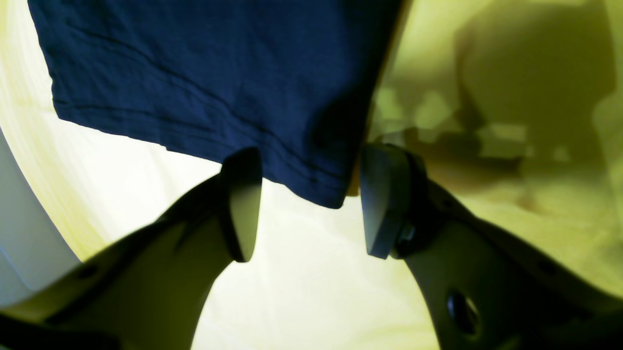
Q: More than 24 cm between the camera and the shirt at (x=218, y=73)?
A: No
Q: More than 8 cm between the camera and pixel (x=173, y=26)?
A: Yes
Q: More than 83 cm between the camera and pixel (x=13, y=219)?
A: No
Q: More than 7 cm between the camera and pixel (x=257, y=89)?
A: Yes
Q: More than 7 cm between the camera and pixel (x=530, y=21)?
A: Yes
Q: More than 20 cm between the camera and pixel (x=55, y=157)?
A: Yes
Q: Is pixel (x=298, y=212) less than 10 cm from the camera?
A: No
